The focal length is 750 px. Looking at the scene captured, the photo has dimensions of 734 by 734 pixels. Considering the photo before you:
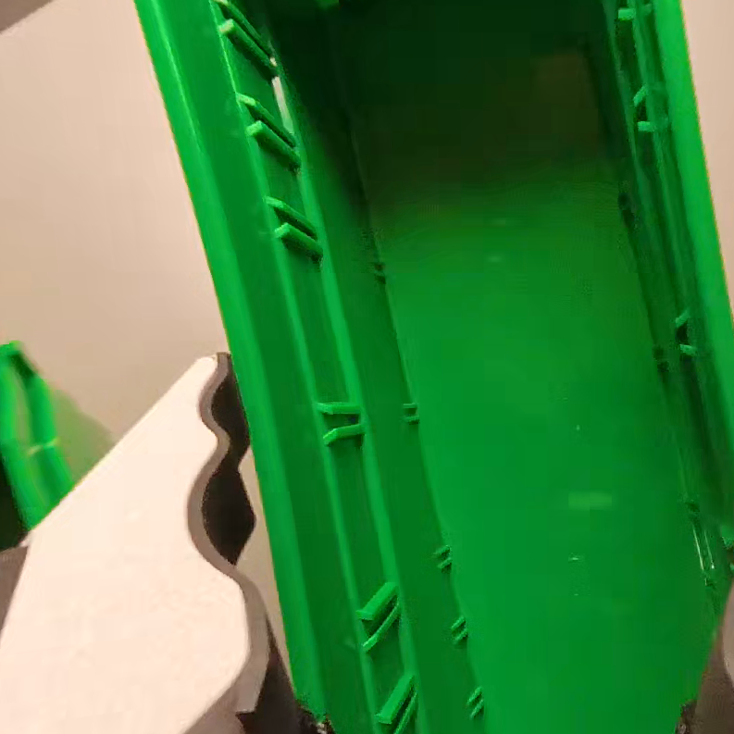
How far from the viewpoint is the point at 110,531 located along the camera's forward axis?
93mm

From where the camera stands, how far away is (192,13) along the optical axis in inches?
6.39

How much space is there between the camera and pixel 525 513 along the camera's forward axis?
0.217m

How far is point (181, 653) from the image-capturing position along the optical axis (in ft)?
0.249

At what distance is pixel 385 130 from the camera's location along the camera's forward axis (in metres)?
0.234

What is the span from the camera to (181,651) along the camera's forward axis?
7.6 centimetres

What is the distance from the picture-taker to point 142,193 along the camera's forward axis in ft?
1.263

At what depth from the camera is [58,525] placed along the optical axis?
9.5 centimetres
